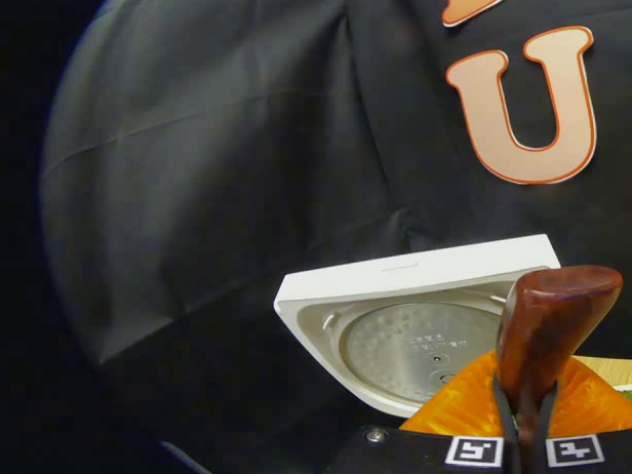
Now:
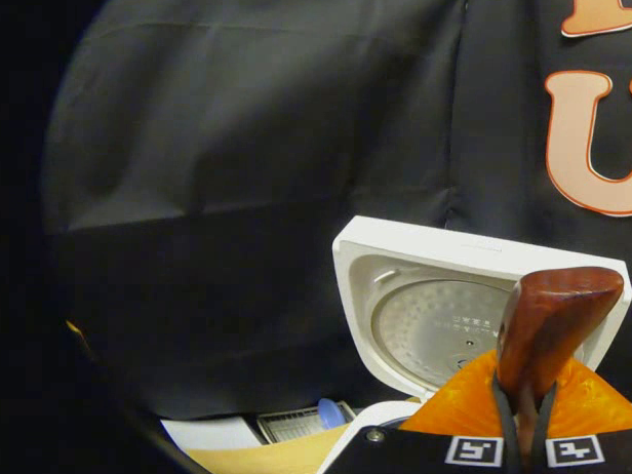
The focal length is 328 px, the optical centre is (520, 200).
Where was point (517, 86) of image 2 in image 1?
[422, 90]
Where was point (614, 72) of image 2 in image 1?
[504, 44]
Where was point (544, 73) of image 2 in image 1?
[442, 68]
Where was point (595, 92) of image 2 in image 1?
[494, 70]
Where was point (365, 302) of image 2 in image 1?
[330, 349]
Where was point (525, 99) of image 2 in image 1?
[434, 99]
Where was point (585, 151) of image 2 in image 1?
[506, 129]
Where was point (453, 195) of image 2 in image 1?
[405, 215]
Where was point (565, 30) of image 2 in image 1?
[446, 21]
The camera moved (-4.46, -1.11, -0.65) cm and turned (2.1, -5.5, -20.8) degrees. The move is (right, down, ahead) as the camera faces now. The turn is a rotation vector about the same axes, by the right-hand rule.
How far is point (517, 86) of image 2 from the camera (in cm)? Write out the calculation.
Same point in image 1: (422, 90)
Lens distortion: too large to triangulate
Depth ≈ 74.4 cm
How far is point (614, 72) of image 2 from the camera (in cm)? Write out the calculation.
Same point in image 1: (504, 44)
Lens distortion: too large to triangulate
Depth ≈ 57.4 cm
